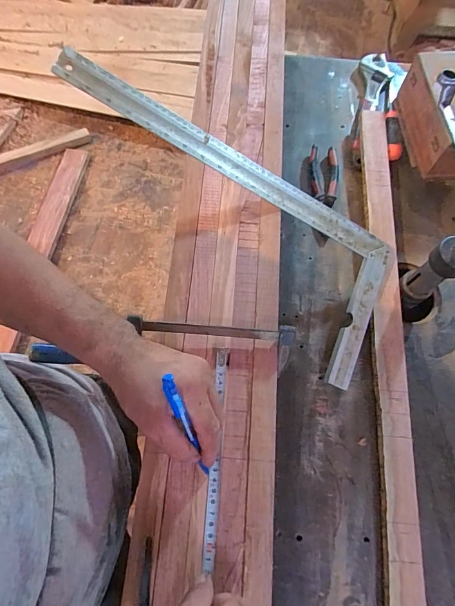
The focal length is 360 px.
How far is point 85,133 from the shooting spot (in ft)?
5.251

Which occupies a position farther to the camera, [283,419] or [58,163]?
[58,163]

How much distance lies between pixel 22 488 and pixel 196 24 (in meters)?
2.018

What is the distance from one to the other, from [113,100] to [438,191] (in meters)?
0.561

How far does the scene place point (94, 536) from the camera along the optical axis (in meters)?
0.318

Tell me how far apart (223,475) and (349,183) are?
1.723ft

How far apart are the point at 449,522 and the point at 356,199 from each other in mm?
492

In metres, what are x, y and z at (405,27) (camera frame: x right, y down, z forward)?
(0.963, -1.490, 1.927)

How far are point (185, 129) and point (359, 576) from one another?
1.942 ft

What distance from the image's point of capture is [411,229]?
2.031 feet

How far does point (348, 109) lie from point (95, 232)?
3.628 feet

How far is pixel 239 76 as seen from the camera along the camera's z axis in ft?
1.970

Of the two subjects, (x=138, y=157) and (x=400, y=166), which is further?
(x=138, y=157)

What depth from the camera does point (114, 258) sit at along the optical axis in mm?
1445

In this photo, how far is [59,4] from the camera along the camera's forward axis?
179.2 centimetres

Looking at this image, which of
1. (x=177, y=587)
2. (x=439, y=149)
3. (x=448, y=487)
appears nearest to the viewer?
(x=177, y=587)

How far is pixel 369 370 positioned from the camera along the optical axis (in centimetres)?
51.4

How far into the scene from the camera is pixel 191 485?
1.252ft

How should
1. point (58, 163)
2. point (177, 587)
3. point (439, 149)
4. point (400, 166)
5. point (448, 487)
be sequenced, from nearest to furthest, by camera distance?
point (177, 587) < point (448, 487) < point (439, 149) < point (400, 166) < point (58, 163)

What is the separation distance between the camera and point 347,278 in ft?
1.886

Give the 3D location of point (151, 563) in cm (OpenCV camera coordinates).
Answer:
(-7.5, 25.6, 35.8)

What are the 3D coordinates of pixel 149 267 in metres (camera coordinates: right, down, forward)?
(-0.308, -0.142, 1.430)

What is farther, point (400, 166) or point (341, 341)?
point (400, 166)
